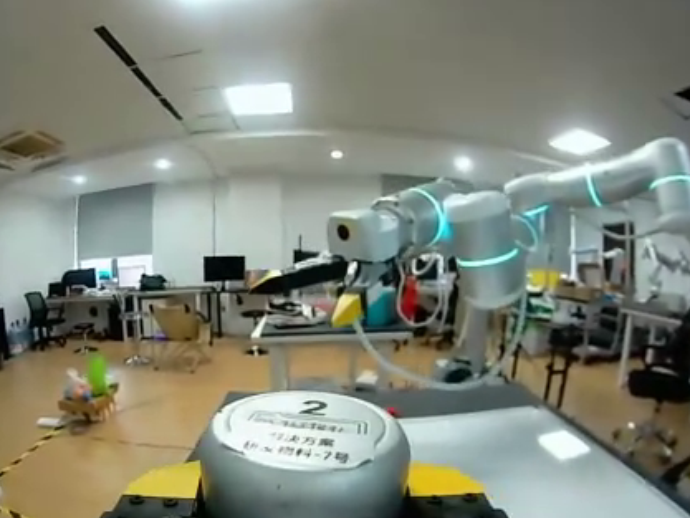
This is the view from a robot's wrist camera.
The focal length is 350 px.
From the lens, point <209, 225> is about 4.99 m away.
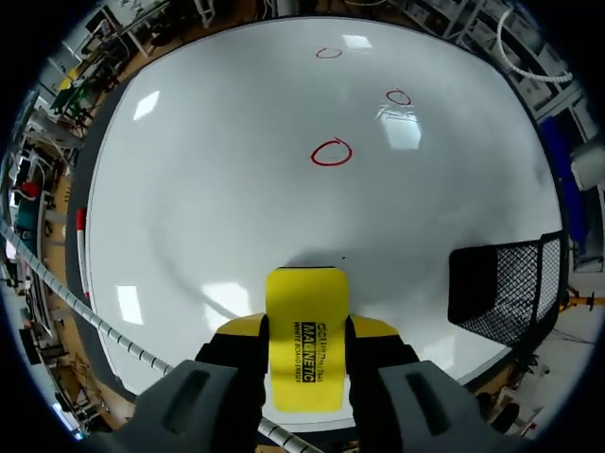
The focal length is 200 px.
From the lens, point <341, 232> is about 0.15 m away.
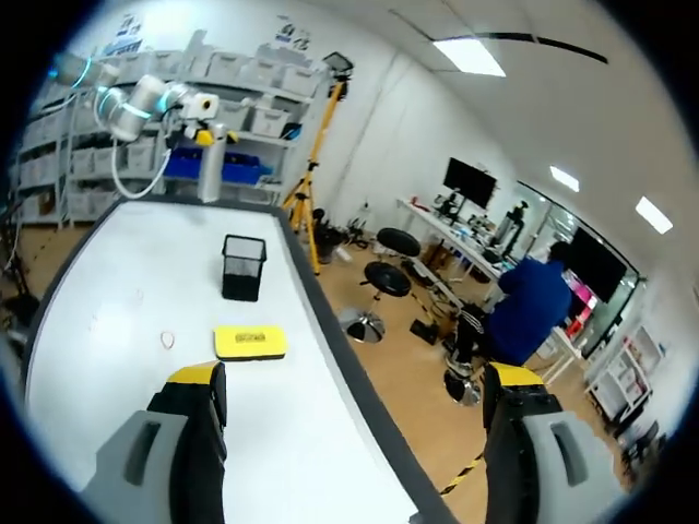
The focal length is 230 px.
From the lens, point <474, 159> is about 3.45 m away.
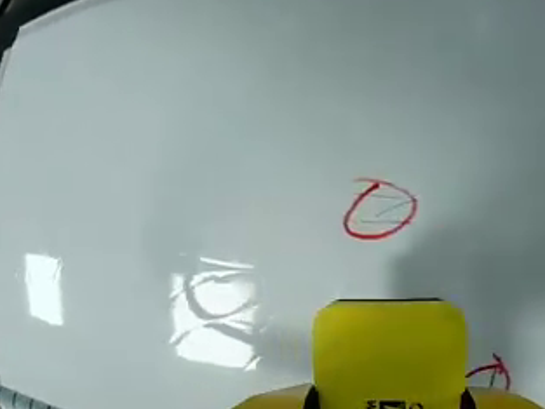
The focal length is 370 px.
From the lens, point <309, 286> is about 0.18 m away.
